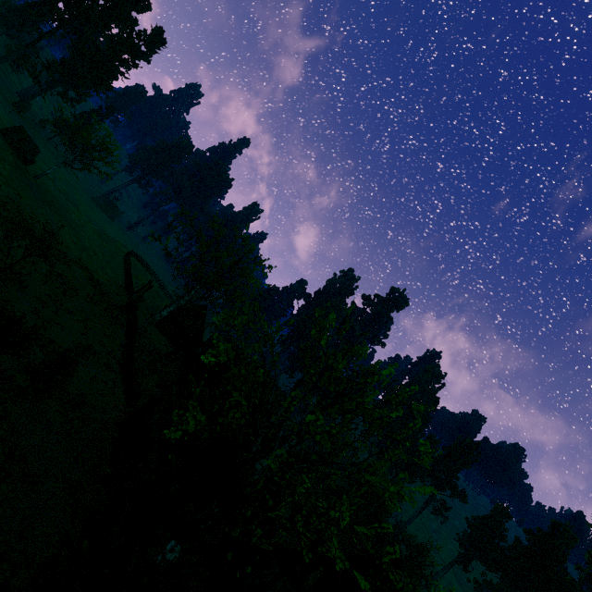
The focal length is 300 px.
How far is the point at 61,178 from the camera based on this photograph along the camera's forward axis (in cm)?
5462

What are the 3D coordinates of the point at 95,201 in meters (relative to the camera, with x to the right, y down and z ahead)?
(-48.84, -23.12, 72.19)

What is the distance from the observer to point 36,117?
67562 millimetres

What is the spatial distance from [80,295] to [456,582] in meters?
103

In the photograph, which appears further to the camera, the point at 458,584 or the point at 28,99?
the point at 458,584

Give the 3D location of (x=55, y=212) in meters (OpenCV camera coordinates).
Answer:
(-28.54, -9.92, 35.06)

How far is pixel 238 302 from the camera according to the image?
11164 mm

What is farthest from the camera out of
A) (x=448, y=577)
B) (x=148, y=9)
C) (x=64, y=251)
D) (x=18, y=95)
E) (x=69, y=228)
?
(x=448, y=577)

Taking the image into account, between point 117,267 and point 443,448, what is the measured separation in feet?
275

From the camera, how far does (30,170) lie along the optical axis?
34.9m

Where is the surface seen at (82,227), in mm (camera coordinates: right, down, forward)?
(-32211, -10411, 44719)

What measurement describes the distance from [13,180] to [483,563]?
98.2m

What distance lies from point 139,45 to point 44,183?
40603 mm

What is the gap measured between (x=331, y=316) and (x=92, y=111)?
85.5 meters

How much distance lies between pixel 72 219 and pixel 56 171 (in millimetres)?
23068

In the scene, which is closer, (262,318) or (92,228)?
(262,318)

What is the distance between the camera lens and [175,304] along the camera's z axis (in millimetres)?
31688

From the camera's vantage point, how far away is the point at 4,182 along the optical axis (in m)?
26.8

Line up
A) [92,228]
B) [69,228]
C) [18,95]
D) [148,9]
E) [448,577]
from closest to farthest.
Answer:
[69,228] → [92,228] → [148,9] → [18,95] → [448,577]

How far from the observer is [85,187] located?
2972 inches

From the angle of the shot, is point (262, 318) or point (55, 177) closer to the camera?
point (262, 318)

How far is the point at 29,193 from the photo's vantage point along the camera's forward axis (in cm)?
3056

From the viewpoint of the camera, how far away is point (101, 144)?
3603 centimetres
